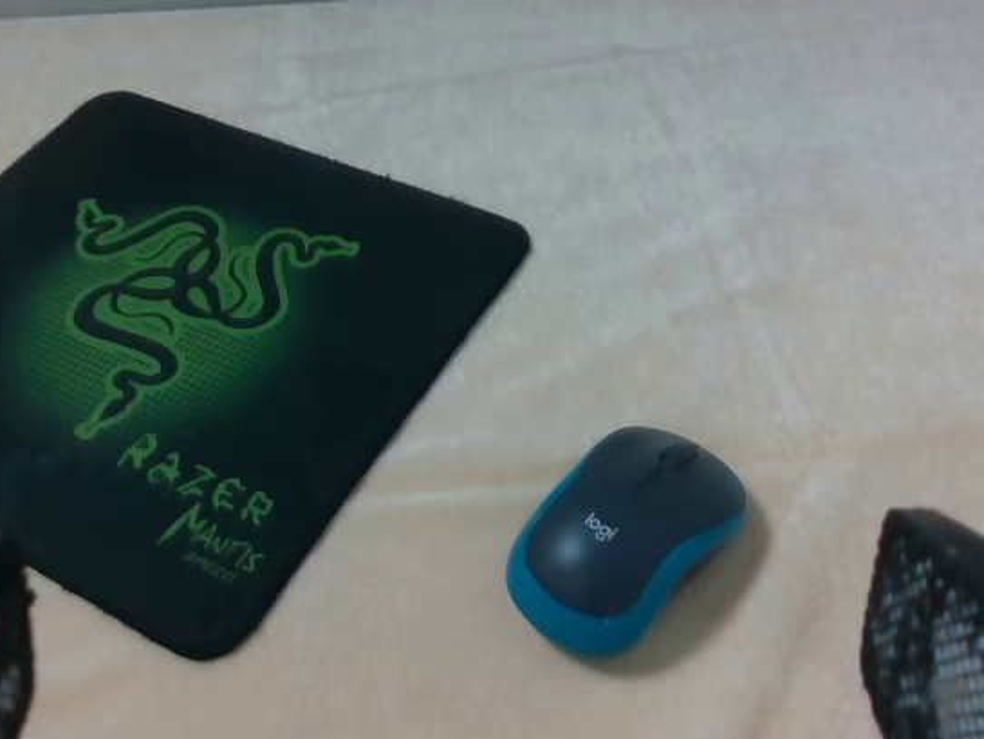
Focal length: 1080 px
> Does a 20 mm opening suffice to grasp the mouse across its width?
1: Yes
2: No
2
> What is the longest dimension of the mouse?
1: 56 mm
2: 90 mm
2
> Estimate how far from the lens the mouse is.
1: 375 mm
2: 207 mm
1
